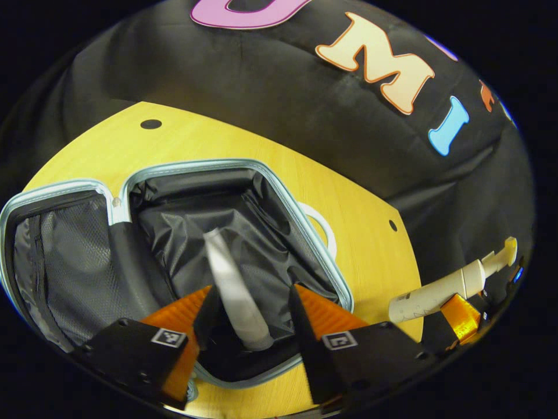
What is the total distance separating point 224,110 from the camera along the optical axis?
43.3 centimetres

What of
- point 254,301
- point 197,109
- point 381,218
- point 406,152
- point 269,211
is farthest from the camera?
point 381,218

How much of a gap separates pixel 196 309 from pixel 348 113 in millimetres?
549

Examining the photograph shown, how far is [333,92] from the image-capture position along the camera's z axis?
14.67 inches

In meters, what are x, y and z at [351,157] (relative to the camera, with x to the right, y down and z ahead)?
(0.237, -0.188, 0.544)

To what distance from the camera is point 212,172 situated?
10.35 inches

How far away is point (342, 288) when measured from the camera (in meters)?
0.219

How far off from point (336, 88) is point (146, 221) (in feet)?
1.701

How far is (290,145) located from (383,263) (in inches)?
18.68

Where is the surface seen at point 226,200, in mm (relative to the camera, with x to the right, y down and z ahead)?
(-85, -17, 296)

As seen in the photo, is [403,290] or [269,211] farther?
[403,290]

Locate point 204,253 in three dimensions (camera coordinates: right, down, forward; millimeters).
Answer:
(-98, 66, 225)

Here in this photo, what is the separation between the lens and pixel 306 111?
429 mm

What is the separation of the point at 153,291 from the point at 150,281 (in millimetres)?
12

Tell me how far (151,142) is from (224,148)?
0.577ft

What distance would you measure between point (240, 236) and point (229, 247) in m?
0.029

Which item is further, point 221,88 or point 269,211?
point 221,88

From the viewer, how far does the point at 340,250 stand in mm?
382

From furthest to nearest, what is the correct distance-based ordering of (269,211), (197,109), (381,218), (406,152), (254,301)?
(381,218) → (406,152) → (197,109) → (269,211) → (254,301)

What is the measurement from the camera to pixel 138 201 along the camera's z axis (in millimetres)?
196

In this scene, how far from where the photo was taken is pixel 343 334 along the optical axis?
0.213ft

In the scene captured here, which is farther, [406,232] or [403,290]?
[406,232]

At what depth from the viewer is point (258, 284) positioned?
9.45 inches
